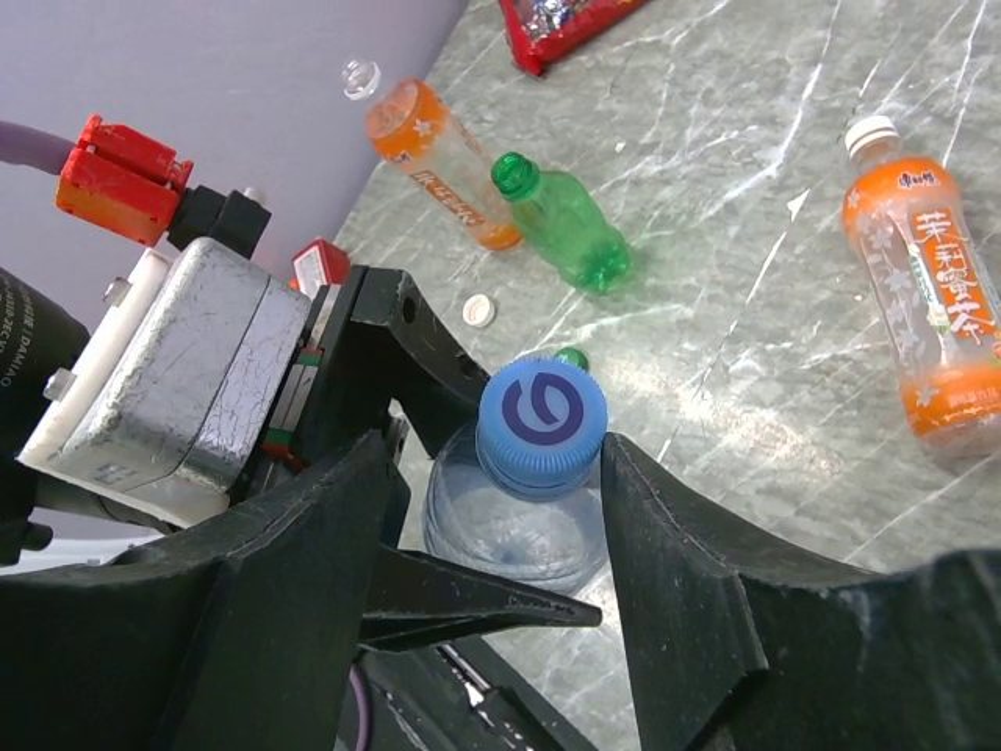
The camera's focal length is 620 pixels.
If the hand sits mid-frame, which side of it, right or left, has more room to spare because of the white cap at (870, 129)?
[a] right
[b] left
[b]
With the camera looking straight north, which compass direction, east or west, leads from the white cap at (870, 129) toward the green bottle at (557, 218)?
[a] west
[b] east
[a]
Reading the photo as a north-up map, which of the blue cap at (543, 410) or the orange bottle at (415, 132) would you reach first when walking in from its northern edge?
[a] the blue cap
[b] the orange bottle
[b]
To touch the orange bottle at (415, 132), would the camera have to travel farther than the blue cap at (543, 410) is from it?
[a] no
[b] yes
[b]
